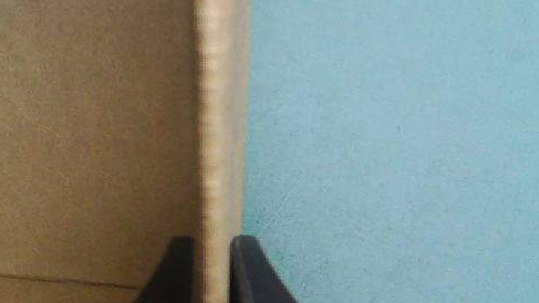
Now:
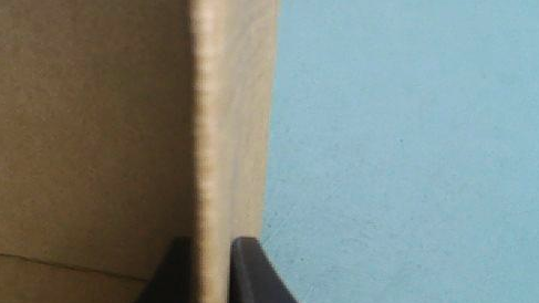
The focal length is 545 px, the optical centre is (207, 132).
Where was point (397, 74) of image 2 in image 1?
[393, 57]
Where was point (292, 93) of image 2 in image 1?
[280, 83]
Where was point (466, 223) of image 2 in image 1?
[471, 213]
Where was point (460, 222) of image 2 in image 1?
[465, 212]
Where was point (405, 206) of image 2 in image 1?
[403, 196]
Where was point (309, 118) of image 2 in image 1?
[298, 109]
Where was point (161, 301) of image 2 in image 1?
on the gripper
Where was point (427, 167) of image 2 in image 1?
[427, 154]
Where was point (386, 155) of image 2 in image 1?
[382, 143]
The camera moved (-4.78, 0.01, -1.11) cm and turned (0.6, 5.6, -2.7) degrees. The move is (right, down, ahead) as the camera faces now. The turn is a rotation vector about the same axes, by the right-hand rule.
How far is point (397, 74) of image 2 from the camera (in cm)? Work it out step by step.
Match in image 1: (393, 57)
Lens distortion: small
Corrected for the turn = (393, 57) rotated by (-0.6, -5.6, 2.7) degrees = (338, 72)
Parallax in x = 338 - 397 = -59 px
Pixels from centre = 338 - 207 = 131 px
Depth = (focal length * move right - pixels from centre * move ahead) / parallax = (545 * (-4.78) - 131 * (-1.11)) / (-59) = (-2605.1 - (-145.41)) / (-59) = -2459.69 / (-59) = 41.7 cm
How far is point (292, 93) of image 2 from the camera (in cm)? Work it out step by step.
Match in image 1: (280, 83)
Lens distortion: small
Corrected for the turn = (280, 83) rotated by (-0.6, -5.6, 2.7) degrees = (228, 91)
Parallax in x = 228 - 292 = -64 px
Pixels from centre = 228 - 207 = 21 px
Depth = (focal length * move right - pixels from centre * move ahead) / parallax = (545 * (-4.78) - 21 * (-1.11)) / (-64) = (-2605.1 - (-23.31)) / (-64) = -2581.79 / (-64) = 40.3 cm
